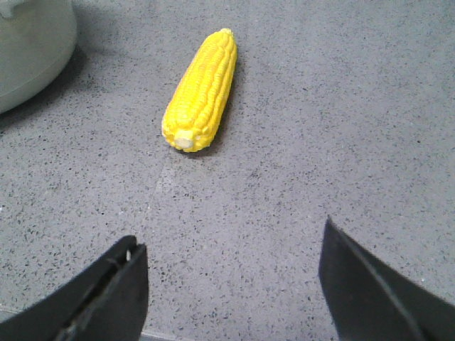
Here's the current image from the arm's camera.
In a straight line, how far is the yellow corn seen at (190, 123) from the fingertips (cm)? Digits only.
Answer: 19.8
